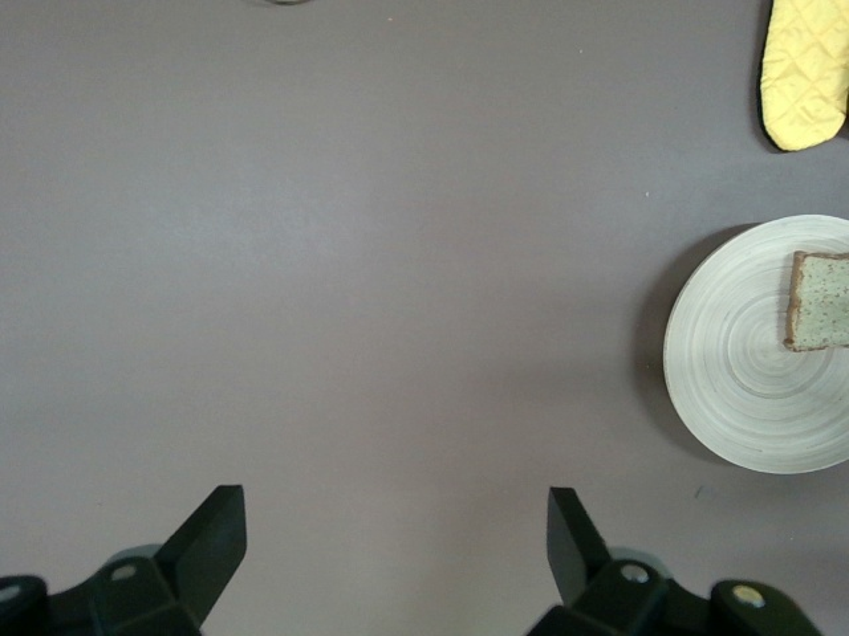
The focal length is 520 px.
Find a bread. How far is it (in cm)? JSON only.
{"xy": [823, 302], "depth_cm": 57.3}
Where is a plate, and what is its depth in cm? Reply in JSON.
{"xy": [744, 384], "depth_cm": 60.8}
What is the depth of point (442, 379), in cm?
62.7
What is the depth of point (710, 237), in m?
0.60
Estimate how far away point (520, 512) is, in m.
0.65
